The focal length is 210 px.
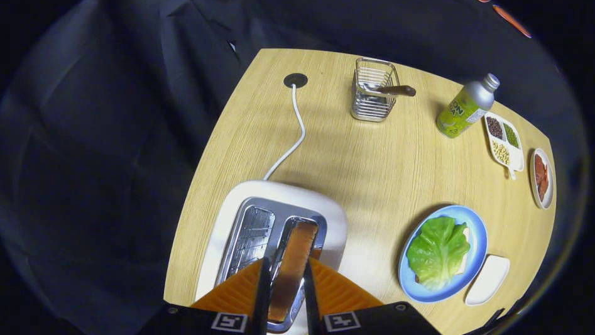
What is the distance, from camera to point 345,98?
0.42 m

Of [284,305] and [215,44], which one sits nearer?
[284,305]

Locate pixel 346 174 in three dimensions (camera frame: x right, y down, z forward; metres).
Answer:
(0.087, 0.013, 0.359)

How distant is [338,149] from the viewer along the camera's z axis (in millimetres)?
378

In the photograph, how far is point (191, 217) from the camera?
36.8 centimetres

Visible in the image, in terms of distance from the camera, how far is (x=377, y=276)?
0.28m

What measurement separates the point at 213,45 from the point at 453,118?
2.582 feet

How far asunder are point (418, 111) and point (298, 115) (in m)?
0.27

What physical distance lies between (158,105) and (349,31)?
2.254 feet

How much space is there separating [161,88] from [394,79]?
2.323 ft

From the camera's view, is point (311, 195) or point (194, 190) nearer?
point (311, 195)

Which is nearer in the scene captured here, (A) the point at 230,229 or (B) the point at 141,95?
(A) the point at 230,229

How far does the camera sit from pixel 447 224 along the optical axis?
27.2 cm

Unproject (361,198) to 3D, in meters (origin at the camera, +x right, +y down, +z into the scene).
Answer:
(0.111, 0.060, 0.340)

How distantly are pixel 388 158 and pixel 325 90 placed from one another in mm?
223

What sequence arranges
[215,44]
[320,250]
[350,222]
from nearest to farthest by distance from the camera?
[320,250] → [350,222] → [215,44]

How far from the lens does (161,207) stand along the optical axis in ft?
1.95

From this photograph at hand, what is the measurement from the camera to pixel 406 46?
0.44 m

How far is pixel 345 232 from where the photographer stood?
0.570ft

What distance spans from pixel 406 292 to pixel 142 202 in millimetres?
741

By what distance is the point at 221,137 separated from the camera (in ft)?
1.40

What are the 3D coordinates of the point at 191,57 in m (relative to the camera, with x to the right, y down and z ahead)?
(-0.372, -0.465, 0.572)

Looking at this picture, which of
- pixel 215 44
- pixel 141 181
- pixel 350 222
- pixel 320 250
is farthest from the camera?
pixel 215 44
